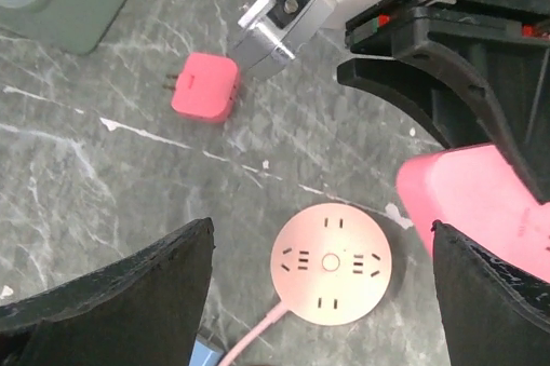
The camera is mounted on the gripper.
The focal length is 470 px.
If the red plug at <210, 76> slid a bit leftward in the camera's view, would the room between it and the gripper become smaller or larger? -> larger
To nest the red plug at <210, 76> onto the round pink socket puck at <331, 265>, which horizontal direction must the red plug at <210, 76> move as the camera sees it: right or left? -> right
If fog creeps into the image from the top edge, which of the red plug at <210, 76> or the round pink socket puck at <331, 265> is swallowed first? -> the red plug
